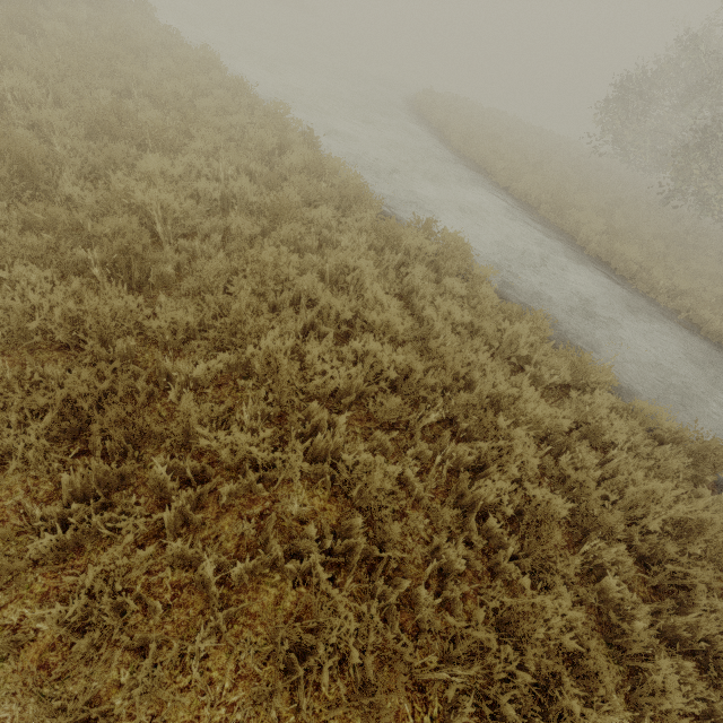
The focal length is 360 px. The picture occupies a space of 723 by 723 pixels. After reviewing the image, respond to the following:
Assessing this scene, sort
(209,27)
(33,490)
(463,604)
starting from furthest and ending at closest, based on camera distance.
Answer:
(209,27) → (463,604) → (33,490)

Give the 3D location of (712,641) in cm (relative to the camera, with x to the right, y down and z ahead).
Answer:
(314, 251, 324)

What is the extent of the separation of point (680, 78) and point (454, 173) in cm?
1464

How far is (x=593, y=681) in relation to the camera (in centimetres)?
295

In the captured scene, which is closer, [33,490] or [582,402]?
[33,490]

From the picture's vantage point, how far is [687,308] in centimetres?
1017

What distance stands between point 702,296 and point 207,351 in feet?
46.0

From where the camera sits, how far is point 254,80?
13.4 metres

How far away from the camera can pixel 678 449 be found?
505cm

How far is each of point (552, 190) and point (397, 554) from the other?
1482 centimetres

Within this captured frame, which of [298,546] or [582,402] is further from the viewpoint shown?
[582,402]

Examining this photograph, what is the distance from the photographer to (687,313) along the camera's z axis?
31.4 feet

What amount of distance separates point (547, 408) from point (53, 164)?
23.6 feet

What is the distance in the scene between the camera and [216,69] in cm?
1027

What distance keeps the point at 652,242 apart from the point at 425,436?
12876mm

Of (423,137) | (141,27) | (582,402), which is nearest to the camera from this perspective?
(582,402)

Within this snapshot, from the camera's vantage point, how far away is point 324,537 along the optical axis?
2912 mm

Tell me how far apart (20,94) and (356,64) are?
85.3ft

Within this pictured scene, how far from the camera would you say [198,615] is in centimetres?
245

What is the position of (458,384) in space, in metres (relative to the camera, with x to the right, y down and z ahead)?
(1.14, 0.27, 4.28)

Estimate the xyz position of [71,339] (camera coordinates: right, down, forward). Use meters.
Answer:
(-2.77, -0.21, 3.45)

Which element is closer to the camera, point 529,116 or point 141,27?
point 141,27

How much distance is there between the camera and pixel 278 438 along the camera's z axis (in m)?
3.54
